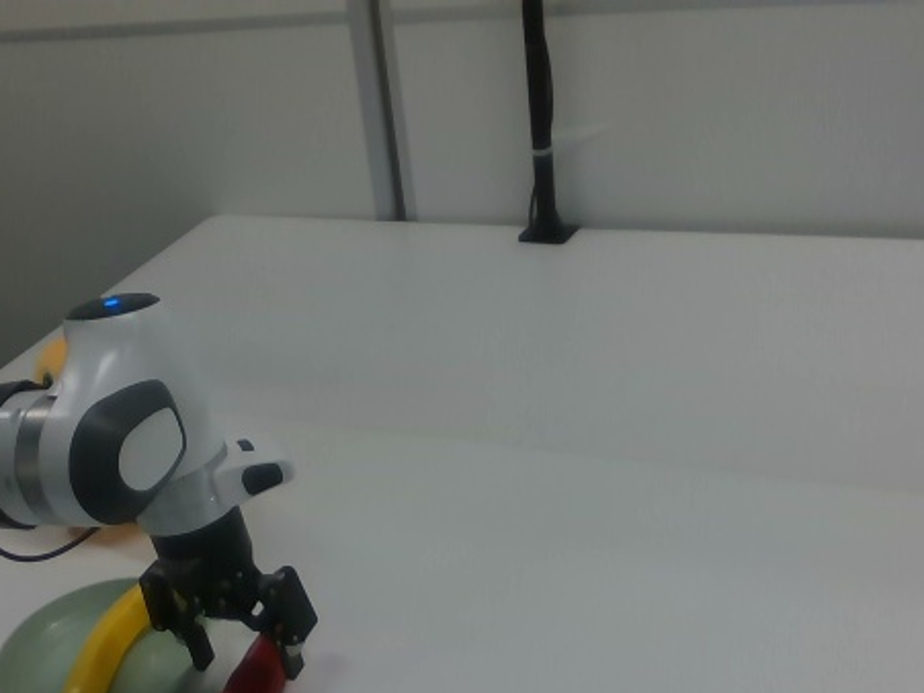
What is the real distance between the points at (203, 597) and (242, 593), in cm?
3.9
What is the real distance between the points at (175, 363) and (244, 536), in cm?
16.4
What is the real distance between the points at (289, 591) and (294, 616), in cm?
2.0
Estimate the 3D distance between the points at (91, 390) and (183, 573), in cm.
19.4
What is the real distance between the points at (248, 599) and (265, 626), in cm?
2.6
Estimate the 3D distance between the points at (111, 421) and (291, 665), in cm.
30.0
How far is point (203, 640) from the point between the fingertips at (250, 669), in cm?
5.0
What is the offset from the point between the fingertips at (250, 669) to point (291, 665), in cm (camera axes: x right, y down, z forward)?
3.7, -0.8, -3.5
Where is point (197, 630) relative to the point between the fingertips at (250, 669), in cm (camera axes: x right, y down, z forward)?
-4.6, -3.3, 0.5
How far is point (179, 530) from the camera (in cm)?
94.3
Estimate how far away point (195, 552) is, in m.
0.961
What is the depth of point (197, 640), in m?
1.071
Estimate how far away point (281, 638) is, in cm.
101.0
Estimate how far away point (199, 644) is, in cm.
107.4
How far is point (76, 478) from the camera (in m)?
0.817
